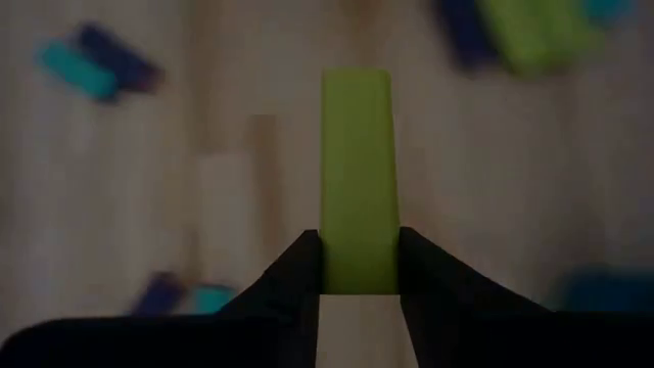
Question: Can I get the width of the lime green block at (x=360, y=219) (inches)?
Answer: 0.9 in wide.

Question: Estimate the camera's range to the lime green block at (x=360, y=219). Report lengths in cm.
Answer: It's roughly 9.7 cm from the lens.

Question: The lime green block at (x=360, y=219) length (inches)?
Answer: 2.8 in, roughly.

